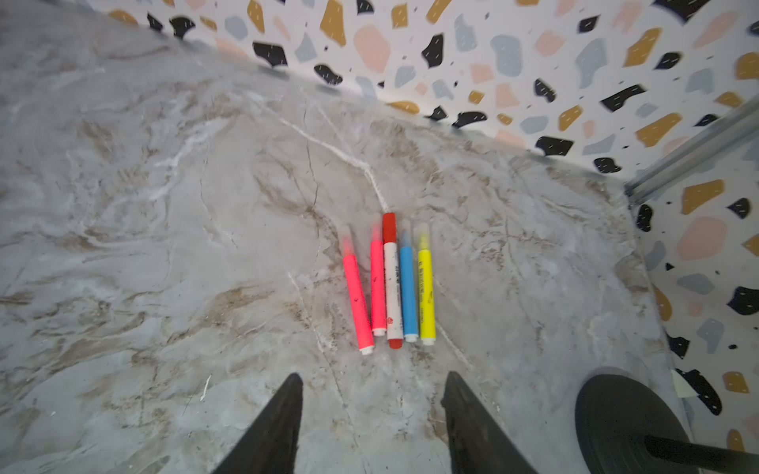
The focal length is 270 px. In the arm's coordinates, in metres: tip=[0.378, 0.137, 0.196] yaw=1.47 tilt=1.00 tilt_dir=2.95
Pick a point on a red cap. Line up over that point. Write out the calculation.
Red cap: at (388, 219)
Spot straight below the gripper: (347, 397)
Error right in the picture ~ 0.038 m
Error up in the picture ~ 0.175 m
Picture right, in the arm's axes = (cos(yaw), sin(yaw)) = (cos(1.47), sin(1.47)) = (0.101, 0.995)
Picture up, in the arm's axes = (-sin(yaw), cos(yaw)) = (-0.995, 0.101)
Move = error right * picture right + error up * picture up = 0.038 * (0.101, 0.995) + 0.175 * (-0.995, 0.101) = (-0.170, 0.055) m
Target = tip + move = (0.378, 0.137) + (-0.170, 0.055) = (0.208, 0.192) m
Distance to move = sqrt((-0.170)**2 + 0.055**2) = 0.179 m
Lined up before the move (within 0.02 m)? 0.179 >= 0.02, so no
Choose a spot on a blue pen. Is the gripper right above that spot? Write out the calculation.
Blue pen: at (407, 254)
Spot straight below the gripper: (347, 397)
Error right in the picture ~ 0.061 m
Error up in the picture ~ 0.136 m
Picture right, in the arm's axes = (cos(yaw), sin(yaw)) = (cos(1.47), sin(1.47)) = (0.101, 0.995)
Picture up, in the arm's axes = (-sin(yaw), cos(yaw)) = (-0.995, 0.101)
Move = error right * picture right + error up * picture up = 0.061 * (0.101, 0.995) + 0.136 * (-0.995, 0.101) = (-0.129, 0.074) m
Target = tip + move = (0.378, 0.137) + (-0.129, 0.074) = (0.249, 0.211) m
Distance to move = sqrt((-0.129)**2 + 0.074**2) = 0.149 m
Lined up (within 0.02 m)? 0.149 >= 0.02, so no
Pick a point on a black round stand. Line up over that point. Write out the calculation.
Black round stand: at (631, 433)
Spot straight below the gripper: (347, 397)
Error right in the picture ~ 0.275 m
Error up in the picture ~ -0.026 m
Picture right, in the arm's axes = (cos(yaw), sin(yaw)) = (cos(1.47), sin(1.47)) = (0.101, 0.995)
Picture up, in the arm's axes = (-sin(yaw), cos(yaw)) = (-0.995, 0.101)
Move = error right * picture right + error up * picture up = 0.275 * (0.101, 0.995) + (-0.026) * (-0.995, 0.101) = (0.054, 0.271) m
Target = tip + move = (0.378, 0.137) + (0.054, 0.271) = (0.432, 0.408) m
Distance to move = sqrt(0.054**2 + 0.271**2) = 0.276 m
Lined up before the move (within 0.02 m)? 0.276 >= 0.02, so no
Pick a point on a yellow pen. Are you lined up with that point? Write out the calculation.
Yellow pen: at (423, 229)
Spot straight below the gripper: (347, 397)
Error right in the picture ~ 0.082 m
Error up in the picture ~ 0.169 m
Picture right, in the arm's axes = (cos(yaw), sin(yaw)) = (cos(1.47), sin(1.47)) = (0.101, 0.995)
Picture up, in the arm's axes = (-sin(yaw), cos(yaw)) = (-0.995, 0.101)
Move = error right * picture right + error up * picture up = 0.082 * (0.101, 0.995) + 0.169 * (-0.995, 0.101) = (-0.160, 0.099) m
Target = tip + move = (0.378, 0.137) + (-0.160, 0.099) = (0.218, 0.236) m
Distance to move = sqrt((-0.160)**2 + 0.099**2) = 0.188 m
Lined up (within 0.02 m)? 0.188 >= 0.02, so no
